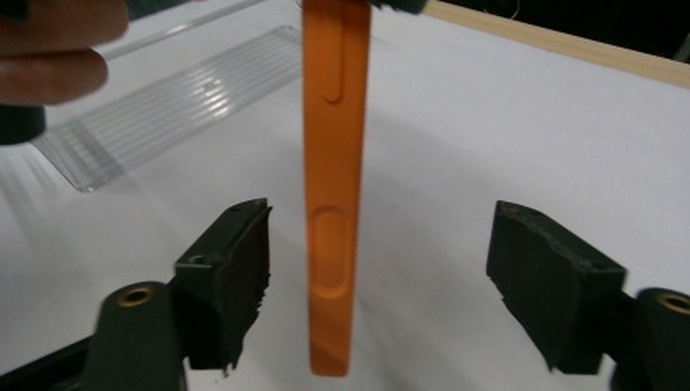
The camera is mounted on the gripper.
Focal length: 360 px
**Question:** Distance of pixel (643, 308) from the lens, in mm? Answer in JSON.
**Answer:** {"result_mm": 60}

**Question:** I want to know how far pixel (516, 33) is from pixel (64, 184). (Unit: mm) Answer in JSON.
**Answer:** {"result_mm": 454}

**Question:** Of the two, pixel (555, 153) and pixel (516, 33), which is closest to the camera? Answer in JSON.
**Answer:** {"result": "pixel (555, 153)"}

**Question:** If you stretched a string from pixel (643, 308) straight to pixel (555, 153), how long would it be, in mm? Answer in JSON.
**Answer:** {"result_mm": 198}

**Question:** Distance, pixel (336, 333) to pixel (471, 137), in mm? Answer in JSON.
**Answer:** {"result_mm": 198}

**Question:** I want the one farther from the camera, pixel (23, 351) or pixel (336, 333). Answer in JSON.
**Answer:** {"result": "pixel (23, 351)"}

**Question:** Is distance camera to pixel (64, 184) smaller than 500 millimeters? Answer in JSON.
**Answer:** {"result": true}

